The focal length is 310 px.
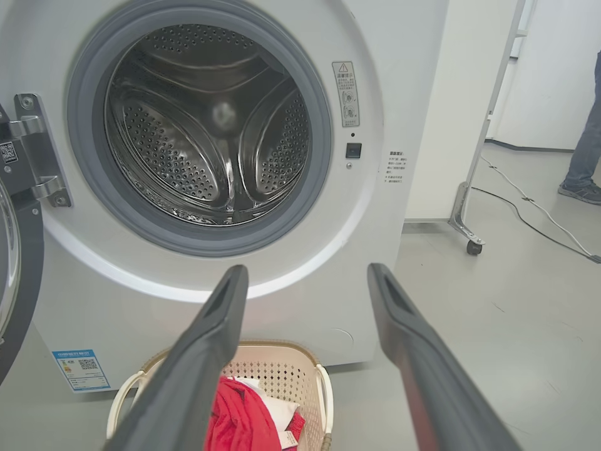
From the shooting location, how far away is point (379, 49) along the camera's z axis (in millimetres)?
378

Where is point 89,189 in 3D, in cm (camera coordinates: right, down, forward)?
(-28.8, -4.9, 41.4)

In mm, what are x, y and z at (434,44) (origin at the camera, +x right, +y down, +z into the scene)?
(167, -226, 385)

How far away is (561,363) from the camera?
28.48 inches

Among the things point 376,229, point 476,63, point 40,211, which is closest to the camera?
point 40,211

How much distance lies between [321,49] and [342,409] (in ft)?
2.09

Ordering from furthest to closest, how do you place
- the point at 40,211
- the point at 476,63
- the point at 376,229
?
the point at 476,63, the point at 376,229, the point at 40,211

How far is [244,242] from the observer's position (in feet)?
1.60

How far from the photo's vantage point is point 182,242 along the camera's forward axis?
0.47 m

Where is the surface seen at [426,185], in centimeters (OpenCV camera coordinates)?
(49.0, -15.6, 119.4)

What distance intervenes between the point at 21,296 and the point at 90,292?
0.412 ft

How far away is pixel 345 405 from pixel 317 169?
19.32 inches

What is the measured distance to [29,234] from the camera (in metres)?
0.35

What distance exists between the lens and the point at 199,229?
0.47 metres

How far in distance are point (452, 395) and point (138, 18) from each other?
1.468 feet

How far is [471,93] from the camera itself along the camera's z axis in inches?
41.28

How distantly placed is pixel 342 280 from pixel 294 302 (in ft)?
0.31

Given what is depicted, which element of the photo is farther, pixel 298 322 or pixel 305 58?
pixel 298 322

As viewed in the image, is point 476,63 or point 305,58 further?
point 476,63

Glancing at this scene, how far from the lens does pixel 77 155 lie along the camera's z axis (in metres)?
0.39

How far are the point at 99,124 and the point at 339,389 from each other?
64.7cm

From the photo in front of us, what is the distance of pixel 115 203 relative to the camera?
0.43 meters

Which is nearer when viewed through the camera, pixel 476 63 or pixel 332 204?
pixel 332 204
